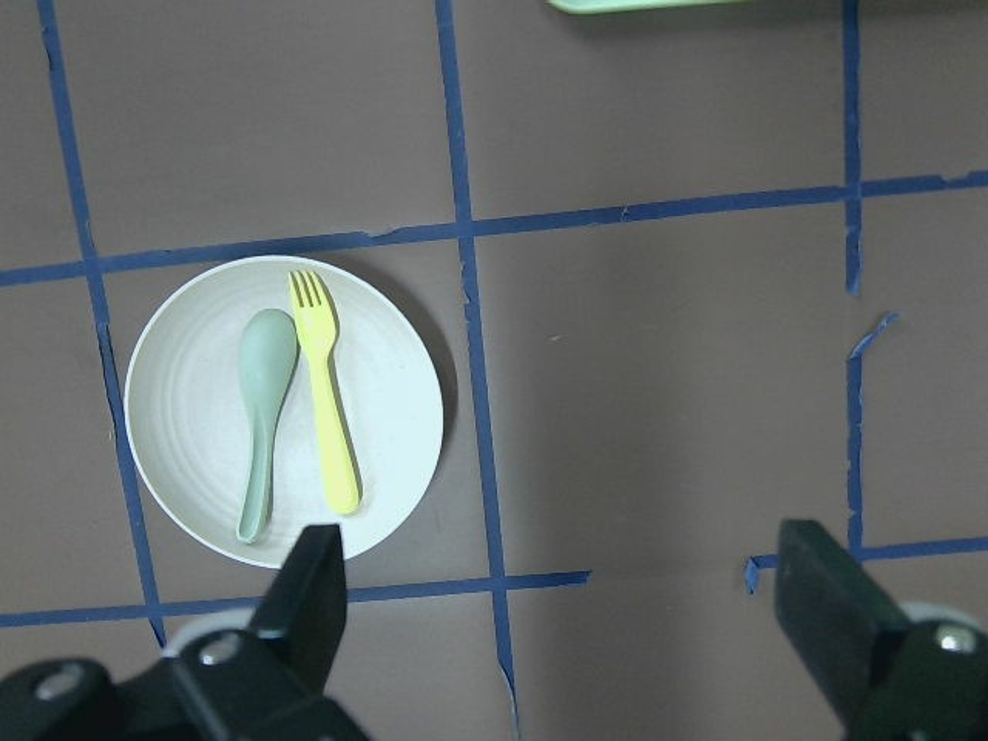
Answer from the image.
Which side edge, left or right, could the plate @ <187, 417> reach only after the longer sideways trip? right
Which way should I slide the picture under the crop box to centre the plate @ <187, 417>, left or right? right
